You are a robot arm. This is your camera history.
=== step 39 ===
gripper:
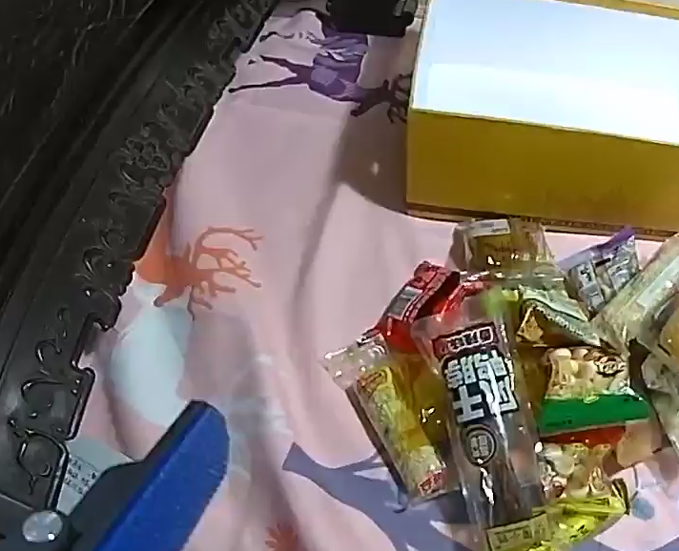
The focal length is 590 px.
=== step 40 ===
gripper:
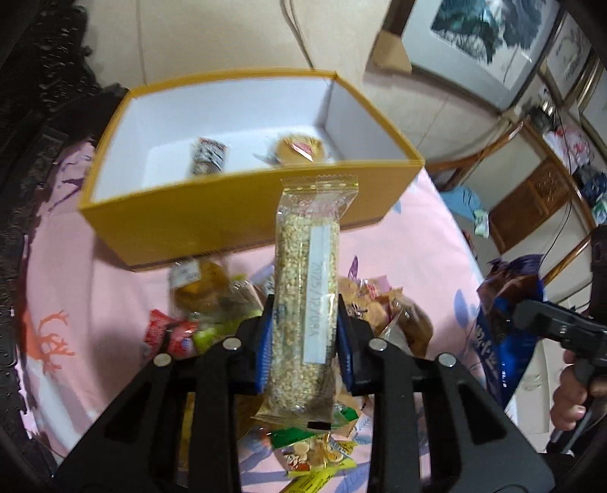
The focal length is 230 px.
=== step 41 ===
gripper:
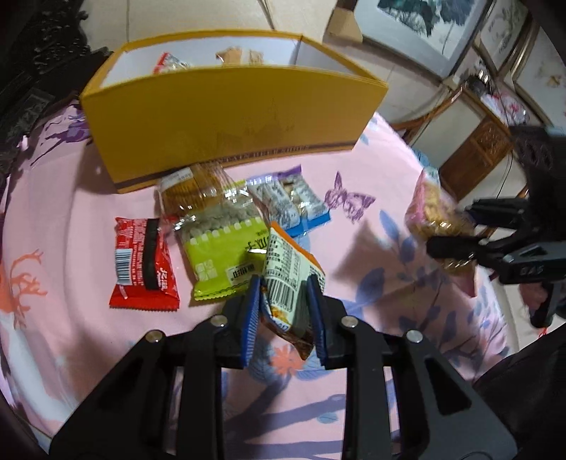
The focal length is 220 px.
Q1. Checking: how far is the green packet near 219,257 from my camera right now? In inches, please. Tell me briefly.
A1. 6.4 inches.

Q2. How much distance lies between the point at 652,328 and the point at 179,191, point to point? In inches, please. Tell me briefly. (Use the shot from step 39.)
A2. 16.2 inches

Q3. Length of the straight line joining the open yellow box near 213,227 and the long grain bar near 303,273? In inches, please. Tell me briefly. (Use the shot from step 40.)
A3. My estimate is 4.9 inches.

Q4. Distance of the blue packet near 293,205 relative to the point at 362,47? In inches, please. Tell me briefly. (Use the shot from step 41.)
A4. Somewhere around 24.2 inches.

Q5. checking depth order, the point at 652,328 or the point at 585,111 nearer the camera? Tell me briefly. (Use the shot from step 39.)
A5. It looks like the point at 652,328 is nearer.

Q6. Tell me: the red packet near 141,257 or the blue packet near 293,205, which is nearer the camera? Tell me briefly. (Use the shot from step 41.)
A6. The red packet is closer.

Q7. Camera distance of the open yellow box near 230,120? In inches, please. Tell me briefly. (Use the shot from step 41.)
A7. Roughly 7.1 inches from the viewpoint.

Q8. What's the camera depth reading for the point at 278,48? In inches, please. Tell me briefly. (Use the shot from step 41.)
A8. About 12.1 inches from the camera.

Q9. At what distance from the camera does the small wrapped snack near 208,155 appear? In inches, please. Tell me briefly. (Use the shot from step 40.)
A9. I'd estimate 11.1 inches.

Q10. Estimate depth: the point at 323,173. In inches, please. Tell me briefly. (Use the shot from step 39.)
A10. About 21.6 inches from the camera.

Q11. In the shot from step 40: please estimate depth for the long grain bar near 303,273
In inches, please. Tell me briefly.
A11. It's 4.2 inches away.

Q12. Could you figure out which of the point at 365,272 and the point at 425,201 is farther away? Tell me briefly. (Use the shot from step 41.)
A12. My answer is the point at 365,272.

